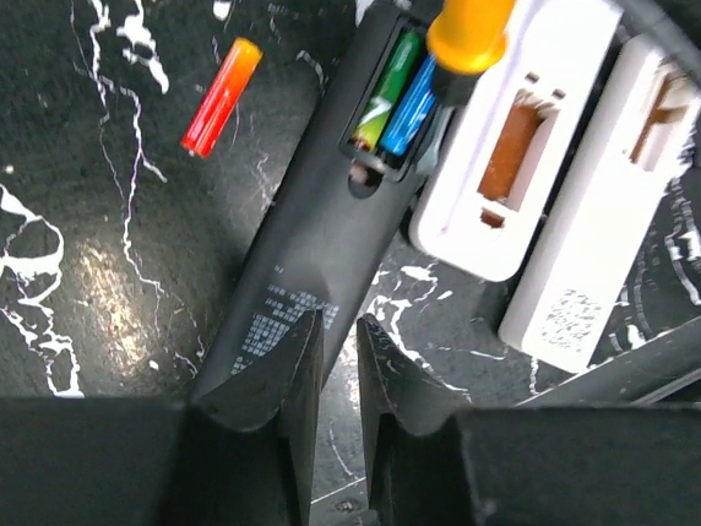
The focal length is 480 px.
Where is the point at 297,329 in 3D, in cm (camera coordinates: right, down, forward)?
(-1.4, 1.7, 12.5)

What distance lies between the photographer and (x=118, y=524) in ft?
0.095

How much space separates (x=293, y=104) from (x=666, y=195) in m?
0.186

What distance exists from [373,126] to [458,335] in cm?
9.8

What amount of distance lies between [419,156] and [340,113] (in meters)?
0.033

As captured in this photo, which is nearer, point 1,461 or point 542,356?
point 1,461

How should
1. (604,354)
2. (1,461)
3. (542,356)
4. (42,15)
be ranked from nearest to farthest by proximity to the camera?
(1,461), (42,15), (542,356), (604,354)

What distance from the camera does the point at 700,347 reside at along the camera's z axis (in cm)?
25.5

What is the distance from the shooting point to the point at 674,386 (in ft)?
0.852

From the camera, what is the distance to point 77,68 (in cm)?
16.0

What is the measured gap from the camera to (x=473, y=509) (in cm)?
3.4

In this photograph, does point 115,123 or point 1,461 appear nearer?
point 1,461

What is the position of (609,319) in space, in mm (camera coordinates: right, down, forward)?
(126, 27, 232)

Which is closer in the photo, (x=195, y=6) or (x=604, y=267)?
(x=195, y=6)

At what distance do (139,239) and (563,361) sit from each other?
177 millimetres

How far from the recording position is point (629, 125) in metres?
0.201

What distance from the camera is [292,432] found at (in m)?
0.064

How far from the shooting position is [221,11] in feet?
0.559

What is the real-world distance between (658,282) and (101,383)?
0.256 m

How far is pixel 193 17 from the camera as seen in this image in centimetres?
16.8

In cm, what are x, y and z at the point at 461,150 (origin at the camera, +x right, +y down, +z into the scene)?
(4.2, -4.3, 18.3)

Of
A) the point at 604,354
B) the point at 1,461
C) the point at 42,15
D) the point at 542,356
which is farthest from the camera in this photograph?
the point at 604,354

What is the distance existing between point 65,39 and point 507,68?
16.0cm
